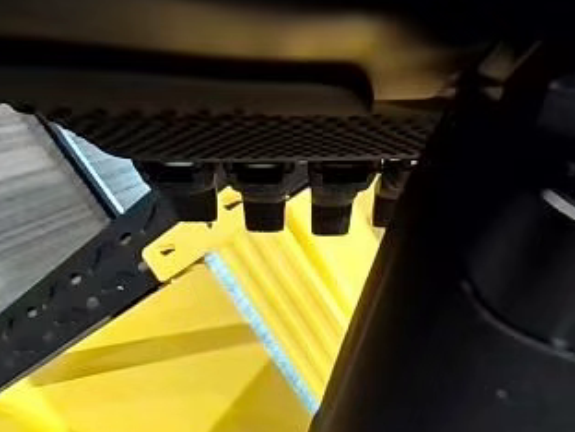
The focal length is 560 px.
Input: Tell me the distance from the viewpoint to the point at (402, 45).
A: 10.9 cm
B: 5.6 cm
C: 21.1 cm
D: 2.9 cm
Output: B
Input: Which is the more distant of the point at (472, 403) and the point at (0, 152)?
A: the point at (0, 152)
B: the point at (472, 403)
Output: A
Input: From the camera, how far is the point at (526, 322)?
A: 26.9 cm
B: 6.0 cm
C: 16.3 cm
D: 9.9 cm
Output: B
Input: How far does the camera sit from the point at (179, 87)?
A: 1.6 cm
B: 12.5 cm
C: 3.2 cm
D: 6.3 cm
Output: D
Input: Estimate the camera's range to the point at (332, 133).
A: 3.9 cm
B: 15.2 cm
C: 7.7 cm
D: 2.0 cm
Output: C
